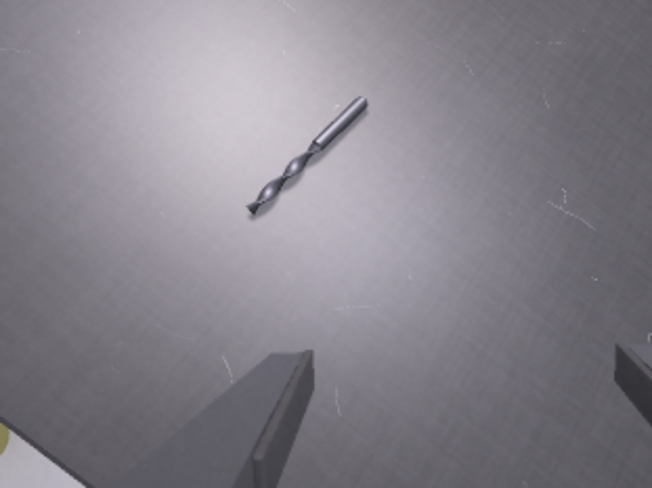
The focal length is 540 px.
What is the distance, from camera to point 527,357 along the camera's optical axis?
22.3 centimetres

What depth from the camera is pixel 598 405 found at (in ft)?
0.721

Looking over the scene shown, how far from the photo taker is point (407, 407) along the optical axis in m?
0.215

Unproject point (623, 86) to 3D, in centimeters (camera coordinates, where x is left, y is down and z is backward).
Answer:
(-16.2, -8.6, -26.7)

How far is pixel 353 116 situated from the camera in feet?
0.793

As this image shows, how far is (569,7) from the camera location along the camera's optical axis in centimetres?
27.8

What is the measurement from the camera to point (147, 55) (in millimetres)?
247

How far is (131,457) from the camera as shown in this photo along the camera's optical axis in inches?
8.06

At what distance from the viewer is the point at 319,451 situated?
8.22 inches

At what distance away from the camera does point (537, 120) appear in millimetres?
256
